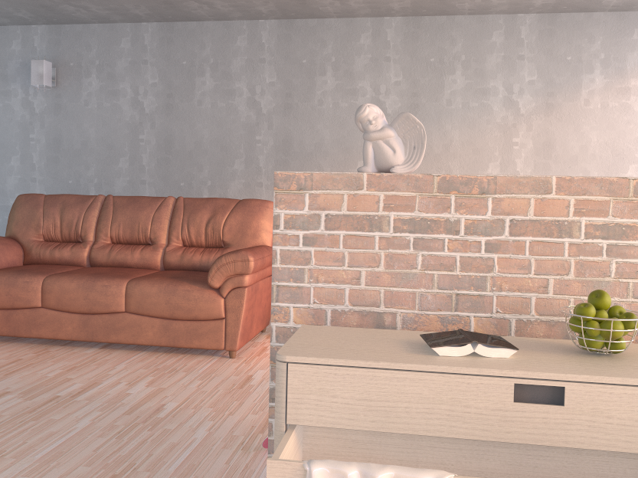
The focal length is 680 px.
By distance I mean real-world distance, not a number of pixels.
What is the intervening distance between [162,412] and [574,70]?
412cm

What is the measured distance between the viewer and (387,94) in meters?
5.57

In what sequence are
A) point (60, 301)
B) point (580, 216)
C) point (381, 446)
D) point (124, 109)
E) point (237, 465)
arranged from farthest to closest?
1. point (124, 109)
2. point (60, 301)
3. point (237, 465)
4. point (580, 216)
5. point (381, 446)

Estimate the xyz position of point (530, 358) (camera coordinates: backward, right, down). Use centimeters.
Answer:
(-164, 50, 28)

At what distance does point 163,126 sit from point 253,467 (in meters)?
4.00

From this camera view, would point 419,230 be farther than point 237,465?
No

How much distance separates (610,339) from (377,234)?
26.7 inches

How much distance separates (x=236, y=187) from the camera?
228 inches

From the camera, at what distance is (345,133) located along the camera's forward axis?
18.5 ft

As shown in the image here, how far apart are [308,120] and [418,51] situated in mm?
1056

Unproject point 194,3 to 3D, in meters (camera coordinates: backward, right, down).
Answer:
(-5.22, -0.97, -1.84)

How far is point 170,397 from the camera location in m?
3.28

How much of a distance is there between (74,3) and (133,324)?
2753mm

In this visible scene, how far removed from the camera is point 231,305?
13.3 ft

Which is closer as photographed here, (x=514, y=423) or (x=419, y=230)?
(x=514, y=423)

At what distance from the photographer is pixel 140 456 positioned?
2540 mm

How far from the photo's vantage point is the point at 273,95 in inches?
225

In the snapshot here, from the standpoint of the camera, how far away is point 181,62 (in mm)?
5802

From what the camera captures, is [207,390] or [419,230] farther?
[207,390]

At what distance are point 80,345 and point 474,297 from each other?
10.2 feet

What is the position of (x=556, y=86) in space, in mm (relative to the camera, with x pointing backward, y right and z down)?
(-5377, 1866, -1197)

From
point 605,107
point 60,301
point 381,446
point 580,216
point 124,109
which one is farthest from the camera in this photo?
point 124,109

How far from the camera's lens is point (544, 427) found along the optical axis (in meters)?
1.51
